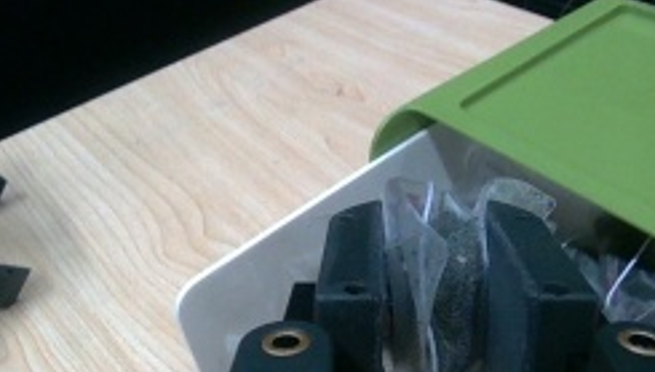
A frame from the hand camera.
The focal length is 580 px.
**Check whether pixel (477, 359) lies at a greater depth than pixel (653, 36). (yes/no)**
no

**Which is further into the scene, pixel (303, 333) or the tea bag at (458, 268)?**
the tea bag at (458, 268)

**What's the as-the-crow-flies distance from the tea bag at (458, 268) to pixel (241, 153)? I need it in cm. Round it.**
approximately 32 centimetres

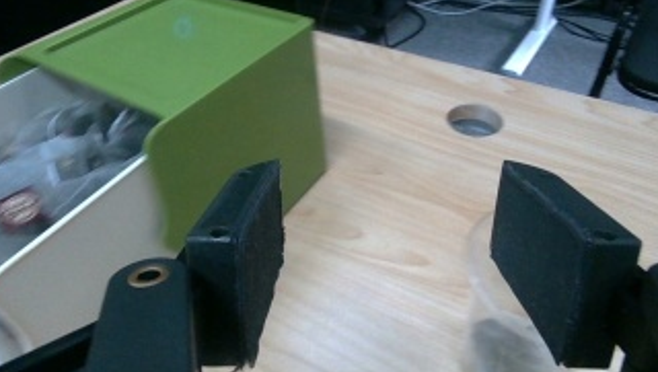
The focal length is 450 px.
**Check whether the cup at (508, 327) lies at a greater depth than pixel (301, 46). (yes/no)**
no

**Which is further into the scene, pixel (506, 7) or pixel (118, 25)?**
pixel (506, 7)

**What's the as-the-crow-flies distance from the cup at (508, 327) to pixel (332, 323)? I need it in cm. Round it.**
approximately 12 centimetres

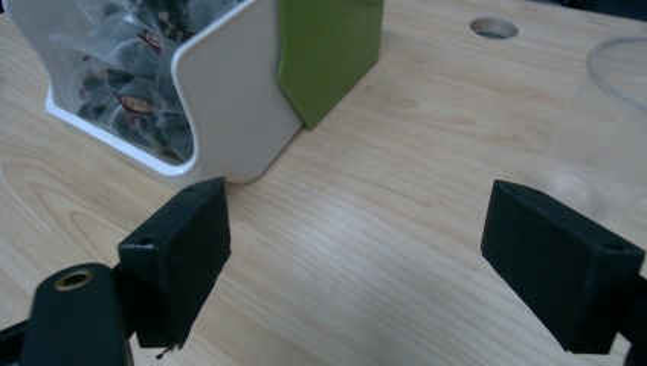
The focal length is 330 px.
**Check whether pixel (179, 51) lies at a greater depth than pixel (550, 288). (yes/no)**
yes

**Which is further into the scene, pixel (63, 104) or pixel (498, 162)?**
pixel (498, 162)

**What's the as-the-crow-flies distance from pixel (17, 203) to pixel (295, 54)? I need it in cm. Round it.**
approximately 22 centimetres

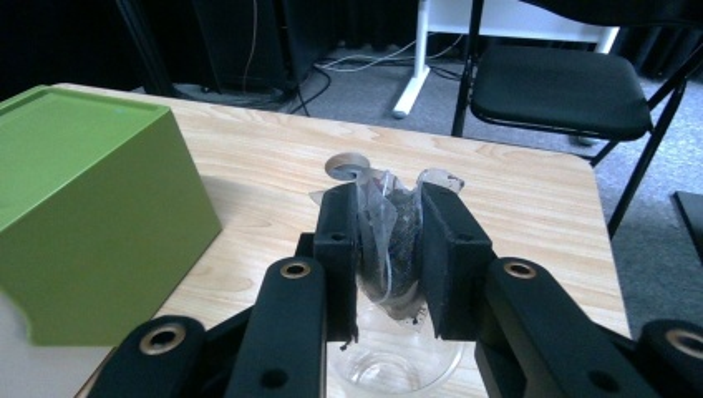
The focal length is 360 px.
**Check whether the green lid at (92, 208) lies at a greater depth than pixel (408, 37). (yes/no)**
no

**Which is further into the scene, pixel (382, 55) or pixel (37, 189)?**
pixel (382, 55)

**What's the as-the-crow-flies distance from pixel (539, 380) to pixel (70, 113)? I need it in cm. Round it.**
approximately 33 centimetres

